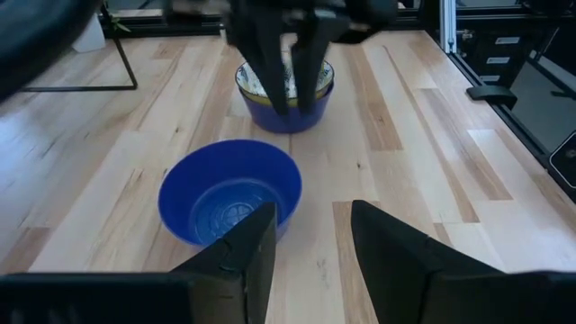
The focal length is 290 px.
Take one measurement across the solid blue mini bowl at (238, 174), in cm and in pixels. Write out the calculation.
Actual span: about 11.8 cm
Edges: (158, 198), (301, 184)
Span in the image = sqrt((301 - 158)^2 + (198 - 184)^2) = 144 px
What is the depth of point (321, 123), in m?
0.380
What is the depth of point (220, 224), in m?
0.268
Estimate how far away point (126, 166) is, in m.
0.334
